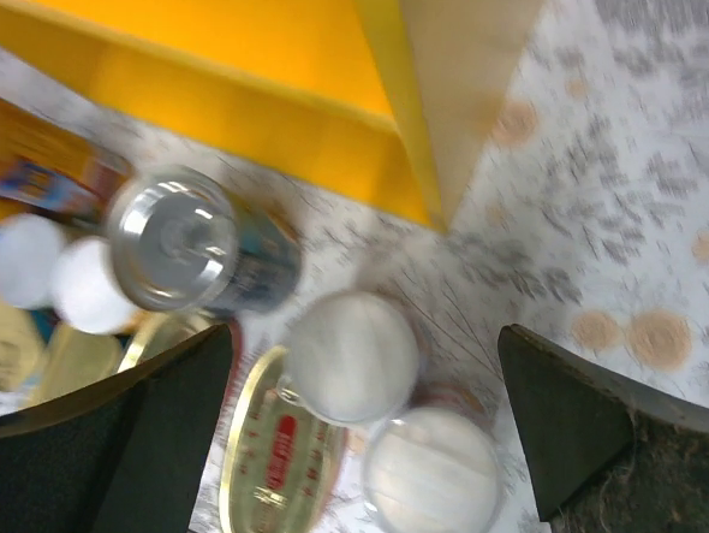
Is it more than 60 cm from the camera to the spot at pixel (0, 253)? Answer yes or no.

No.

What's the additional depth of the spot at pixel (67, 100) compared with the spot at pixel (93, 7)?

by 23.9 cm

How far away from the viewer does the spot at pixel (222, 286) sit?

Estimated at 26.7 cm.

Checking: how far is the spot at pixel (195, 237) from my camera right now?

Looks like 27.1 cm.

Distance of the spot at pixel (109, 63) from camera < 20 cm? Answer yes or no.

No.

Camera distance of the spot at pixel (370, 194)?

I'd say 35.0 cm.

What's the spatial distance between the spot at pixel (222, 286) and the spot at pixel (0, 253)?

roughly 20.4 cm

